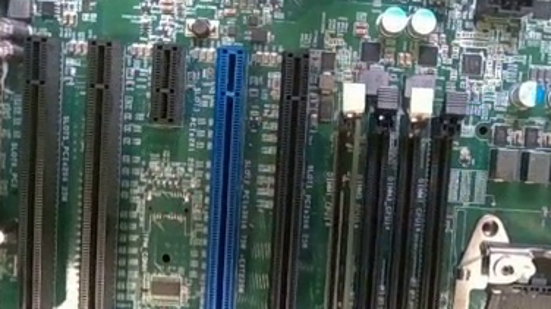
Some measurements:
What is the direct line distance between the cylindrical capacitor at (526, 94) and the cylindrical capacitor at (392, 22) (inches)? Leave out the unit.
1.9
